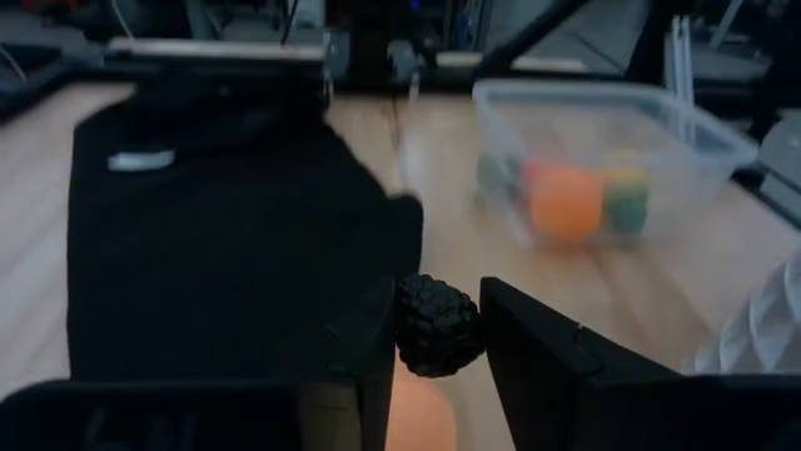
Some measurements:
the black cloth vs the small blackberry, which is further away black cloth
Would you mind estimating how wide the orange ball at (566, 199) is, in cm? 5.0
distance camera the orange ball at (566, 199)
(Unit: cm) 27.9
